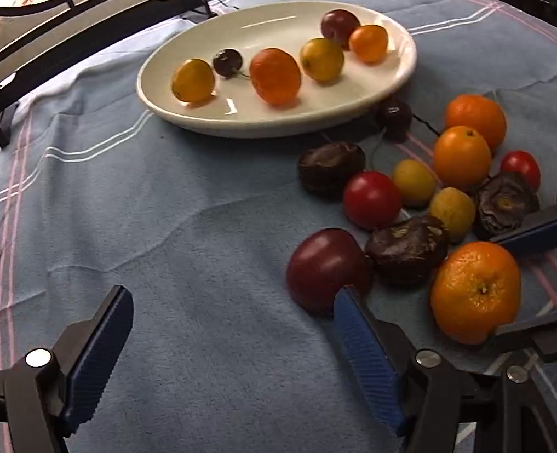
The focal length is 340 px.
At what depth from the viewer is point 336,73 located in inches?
9.85

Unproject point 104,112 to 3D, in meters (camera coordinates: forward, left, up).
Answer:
(0.312, 0.184, 0.123)

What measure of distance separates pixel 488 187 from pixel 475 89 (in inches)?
5.64

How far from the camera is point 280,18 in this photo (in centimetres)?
34.2

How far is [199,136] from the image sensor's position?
244 mm

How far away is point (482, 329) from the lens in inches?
4.45

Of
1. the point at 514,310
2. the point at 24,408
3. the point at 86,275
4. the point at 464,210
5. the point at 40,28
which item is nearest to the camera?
the point at 24,408

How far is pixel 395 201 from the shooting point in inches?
6.63

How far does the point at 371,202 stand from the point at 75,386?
0.149 meters

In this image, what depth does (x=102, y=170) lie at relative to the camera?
9.76 inches

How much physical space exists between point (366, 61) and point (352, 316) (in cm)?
25.5

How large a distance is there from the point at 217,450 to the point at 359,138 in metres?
0.207

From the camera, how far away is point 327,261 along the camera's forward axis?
0.140m

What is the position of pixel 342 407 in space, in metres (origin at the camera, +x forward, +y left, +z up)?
(0.125, -0.029, -0.076)

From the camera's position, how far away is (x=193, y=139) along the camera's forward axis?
0.242 m

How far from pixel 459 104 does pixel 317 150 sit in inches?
4.11

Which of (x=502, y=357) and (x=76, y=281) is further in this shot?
(x=76, y=281)

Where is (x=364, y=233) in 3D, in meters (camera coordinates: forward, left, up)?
(0.178, -0.046, -0.004)

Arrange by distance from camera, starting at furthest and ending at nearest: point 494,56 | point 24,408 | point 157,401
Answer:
point 494,56, point 157,401, point 24,408

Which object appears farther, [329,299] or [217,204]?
[217,204]

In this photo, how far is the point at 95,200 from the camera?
0.735 ft

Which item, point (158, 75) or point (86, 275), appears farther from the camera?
point (158, 75)

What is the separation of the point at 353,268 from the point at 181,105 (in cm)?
20.7
